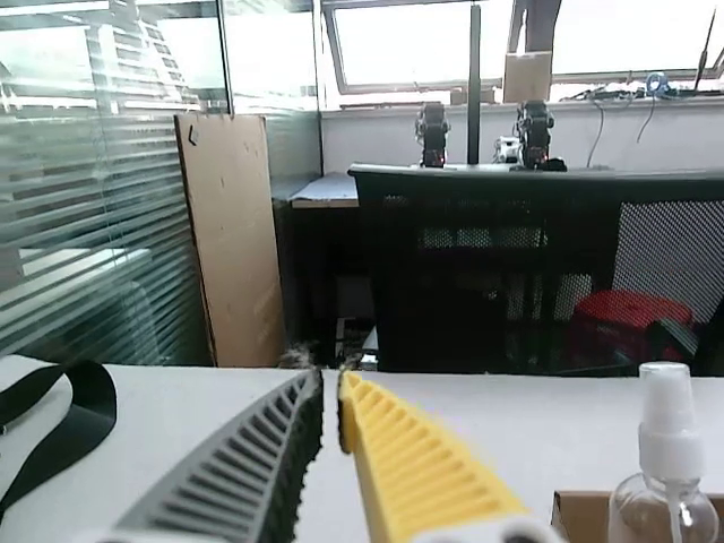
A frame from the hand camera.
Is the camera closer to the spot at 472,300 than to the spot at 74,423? nope
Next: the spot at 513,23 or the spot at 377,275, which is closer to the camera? the spot at 377,275
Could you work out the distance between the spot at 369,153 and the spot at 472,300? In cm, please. 142.4 cm
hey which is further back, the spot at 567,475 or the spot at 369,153 the spot at 369,153
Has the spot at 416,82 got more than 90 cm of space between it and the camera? yep
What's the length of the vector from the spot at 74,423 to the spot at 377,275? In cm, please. 43.6 cm
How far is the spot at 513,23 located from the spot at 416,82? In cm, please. 40.0 cm
